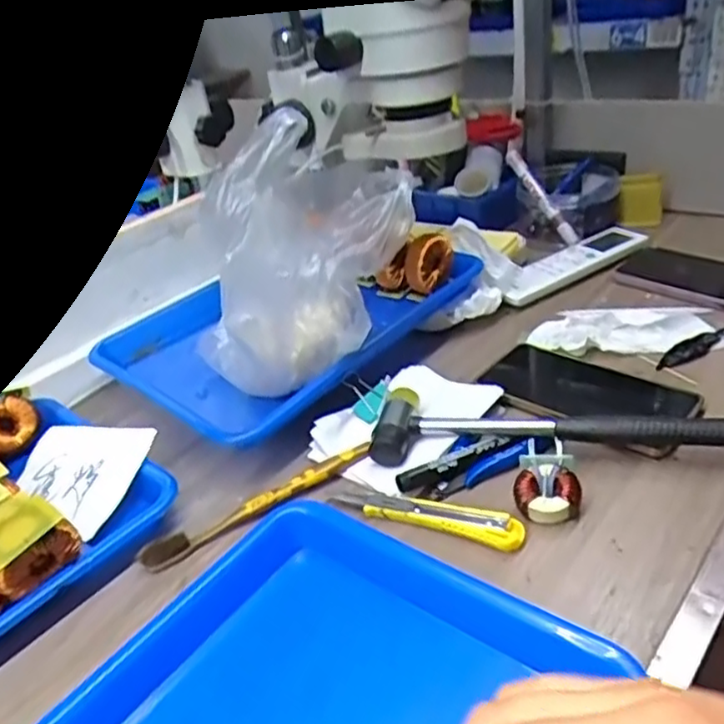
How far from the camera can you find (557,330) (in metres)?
0.604

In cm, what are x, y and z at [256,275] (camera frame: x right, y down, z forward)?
(-7.5, -6.1, 47.3)

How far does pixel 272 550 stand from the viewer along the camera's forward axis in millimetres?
435

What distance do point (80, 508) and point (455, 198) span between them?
546mm

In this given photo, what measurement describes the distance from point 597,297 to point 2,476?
1.821 feet

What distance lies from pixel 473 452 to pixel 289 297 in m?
0.175

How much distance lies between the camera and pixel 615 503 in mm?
445

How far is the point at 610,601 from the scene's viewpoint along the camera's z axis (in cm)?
38.5

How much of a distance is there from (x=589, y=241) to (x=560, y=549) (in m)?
0.426

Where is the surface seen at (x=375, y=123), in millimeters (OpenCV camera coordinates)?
(14, -235, 661)

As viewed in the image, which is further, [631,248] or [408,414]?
[631,248]

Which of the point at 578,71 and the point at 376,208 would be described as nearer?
the point at 376,208

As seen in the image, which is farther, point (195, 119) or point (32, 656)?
point (195, 119)

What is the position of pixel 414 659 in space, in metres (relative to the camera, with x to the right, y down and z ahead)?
(0.029, 0.162, 0.364)

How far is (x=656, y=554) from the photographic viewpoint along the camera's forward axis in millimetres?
413

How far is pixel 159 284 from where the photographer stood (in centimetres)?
72.7

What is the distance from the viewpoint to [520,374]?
0.610 metres

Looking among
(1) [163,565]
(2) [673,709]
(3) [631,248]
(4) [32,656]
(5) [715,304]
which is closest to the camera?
(2) [673,709]

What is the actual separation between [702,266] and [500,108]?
0.373 meters

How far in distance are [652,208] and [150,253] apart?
1.973 feet

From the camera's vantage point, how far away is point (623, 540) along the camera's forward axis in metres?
0.421

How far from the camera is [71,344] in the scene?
692 millimetres

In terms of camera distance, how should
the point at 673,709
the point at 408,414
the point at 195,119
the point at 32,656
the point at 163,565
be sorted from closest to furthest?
the point at 673,709, the point at 32,656, the point at 163,565, the point at 408,414, the point at 195,119
